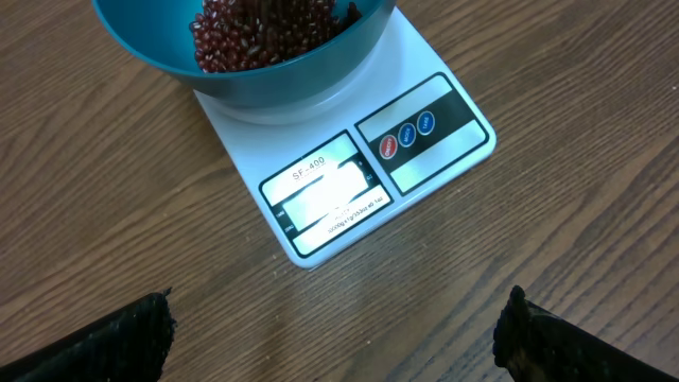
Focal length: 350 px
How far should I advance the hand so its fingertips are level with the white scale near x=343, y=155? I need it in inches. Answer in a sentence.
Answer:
It's 5.4 inches.
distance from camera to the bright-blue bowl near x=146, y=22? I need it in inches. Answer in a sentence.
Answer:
The bright-blue bowl near x=146, y=22 sits about 7.7 inches away.
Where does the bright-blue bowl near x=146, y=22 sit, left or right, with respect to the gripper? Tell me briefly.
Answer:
Left!
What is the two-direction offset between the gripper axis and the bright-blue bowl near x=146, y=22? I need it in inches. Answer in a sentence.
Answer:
It's 4.4 inches left and 2.9 inches up.
